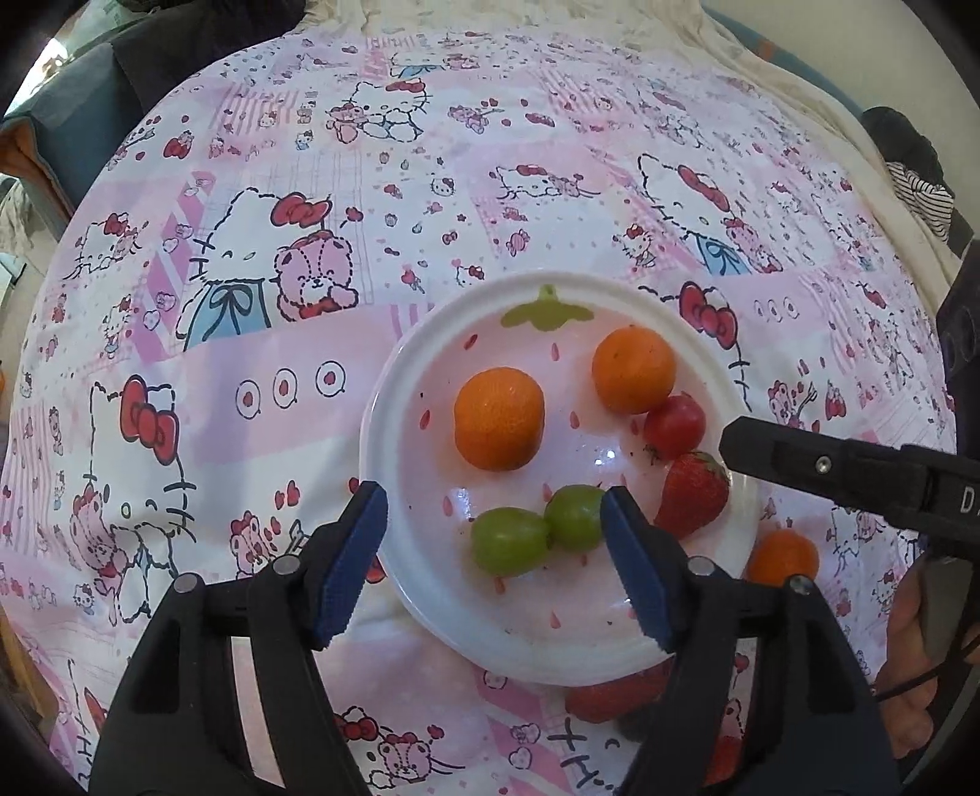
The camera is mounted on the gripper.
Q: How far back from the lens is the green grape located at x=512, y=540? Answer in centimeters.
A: 13.7
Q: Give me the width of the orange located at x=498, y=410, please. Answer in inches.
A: 1.4
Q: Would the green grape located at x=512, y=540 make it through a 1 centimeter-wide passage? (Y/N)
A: N.
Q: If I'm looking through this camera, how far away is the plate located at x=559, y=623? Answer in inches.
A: 5.6
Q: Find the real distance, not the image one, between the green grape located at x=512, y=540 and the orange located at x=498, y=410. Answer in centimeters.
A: 5.1
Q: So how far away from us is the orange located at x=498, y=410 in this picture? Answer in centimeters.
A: 14.5
